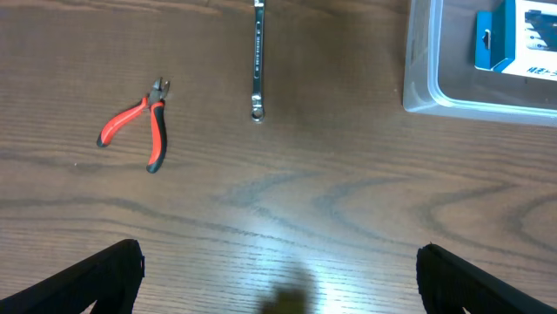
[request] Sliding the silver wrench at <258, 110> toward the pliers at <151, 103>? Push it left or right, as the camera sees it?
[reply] left
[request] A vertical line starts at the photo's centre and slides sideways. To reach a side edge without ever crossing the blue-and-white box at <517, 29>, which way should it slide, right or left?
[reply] left
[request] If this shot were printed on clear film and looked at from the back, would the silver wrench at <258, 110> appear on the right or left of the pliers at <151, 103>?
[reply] left
